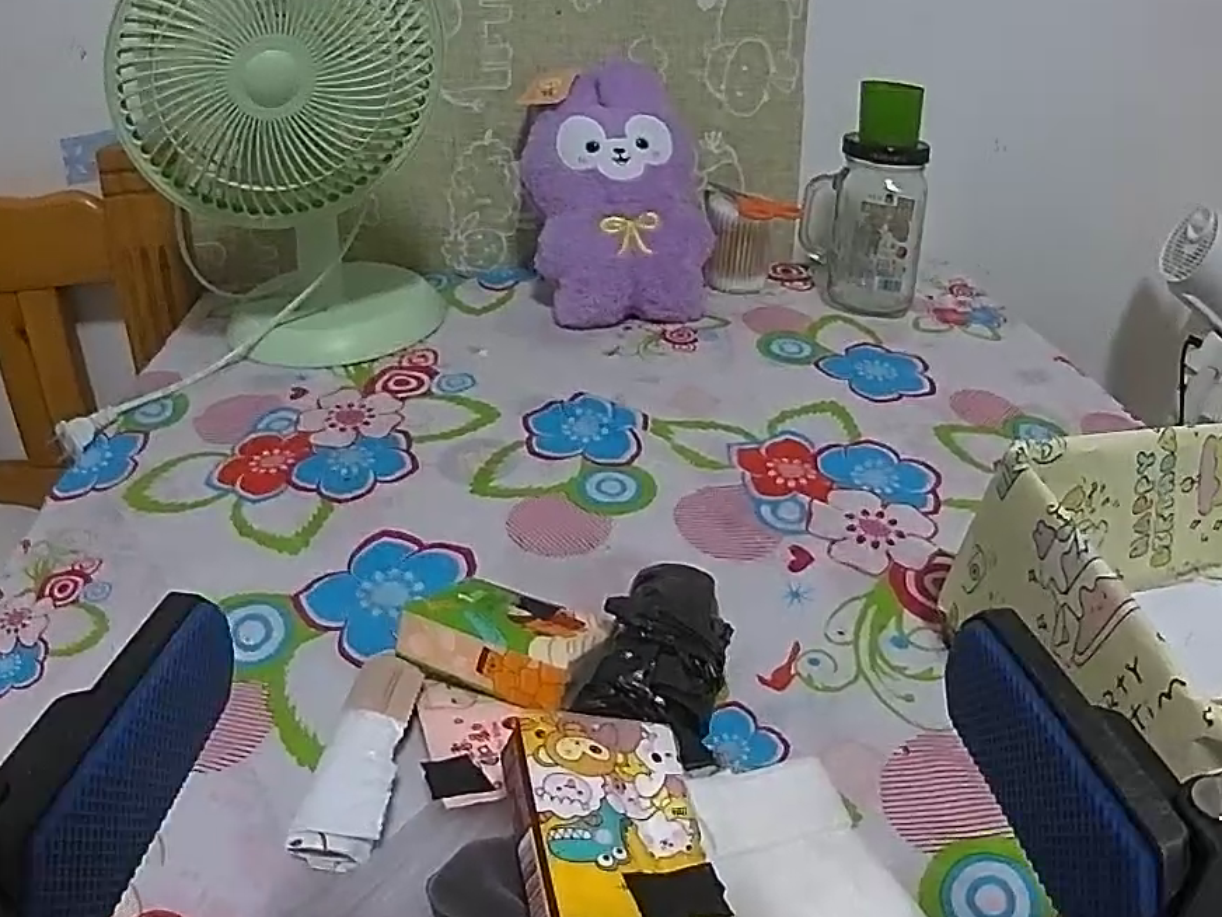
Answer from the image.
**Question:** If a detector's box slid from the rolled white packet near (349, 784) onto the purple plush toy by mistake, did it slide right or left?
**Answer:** Right.

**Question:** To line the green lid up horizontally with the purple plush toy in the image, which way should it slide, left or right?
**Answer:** Left.

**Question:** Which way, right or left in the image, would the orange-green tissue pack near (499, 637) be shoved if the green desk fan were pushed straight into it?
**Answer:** Right.

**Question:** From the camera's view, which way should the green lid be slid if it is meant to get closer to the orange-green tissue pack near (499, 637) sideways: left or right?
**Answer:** Left.

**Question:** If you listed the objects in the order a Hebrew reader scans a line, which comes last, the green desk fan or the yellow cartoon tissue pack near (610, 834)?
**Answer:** The green desk fan.

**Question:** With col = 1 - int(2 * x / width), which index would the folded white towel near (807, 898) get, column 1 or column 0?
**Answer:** Column 0.

